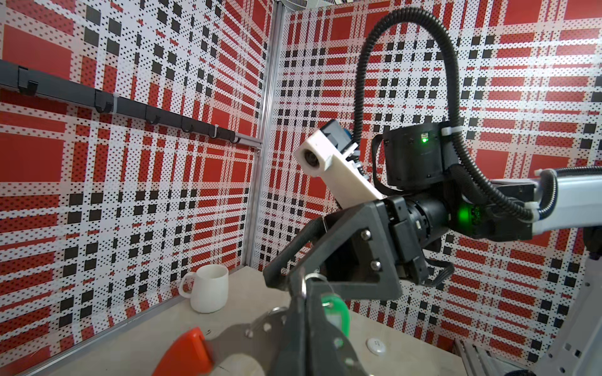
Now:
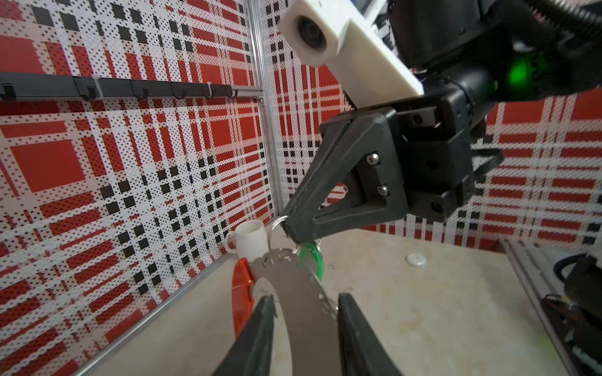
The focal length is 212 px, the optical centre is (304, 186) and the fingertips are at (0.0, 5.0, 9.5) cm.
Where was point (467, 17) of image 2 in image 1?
[434, 168]
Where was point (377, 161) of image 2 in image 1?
[370, 237]
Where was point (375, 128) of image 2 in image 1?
[367, 210]
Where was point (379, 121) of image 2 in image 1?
[369, 206]
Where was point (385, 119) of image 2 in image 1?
[374, 206]
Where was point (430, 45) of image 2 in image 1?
[405, 176]
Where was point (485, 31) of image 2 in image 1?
[444, 180]
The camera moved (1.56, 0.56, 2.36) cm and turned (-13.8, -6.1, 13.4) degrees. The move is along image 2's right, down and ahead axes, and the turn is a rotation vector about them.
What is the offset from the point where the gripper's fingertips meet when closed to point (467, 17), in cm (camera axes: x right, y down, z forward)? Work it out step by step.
In image 1: (434, 168)
Lens distortion: small, but non-square pixels can throw off triangulation
Estimated depth ≈ 14.0 cm
Right of the camera ≈ 10.8 cm
Down from the camera ≈ -10.5 cm
Offset = (right, down, depth) - fingertips = (10.8, -10.5, 14.0) - (0.0, 5.0, 9.5) = (10.8, -15.5, 4.5) cm
Between the fingers? no
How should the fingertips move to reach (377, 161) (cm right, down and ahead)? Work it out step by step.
In image 1: (370, 237)
Lens distortion: small, but non-square pixels can throw off triangulation
Estimated depth ≈ 12.6 cm
Right of the camera = (x - centre x) * depth / focal length = (377 - 304) * 12.6 / 212 = 4.3 cm
Down from the camera = (y - centre y) * depth / focal length = (161 - 186) * 12.6 / 212 = -1.5 cm
Offset = (right, down, depth) - fingertips = (4.3, -1.5, 12.6) - (0.0, 5.0, 9.5) = (4.3, -6.5, 3.1) cm
Between the fingers? no
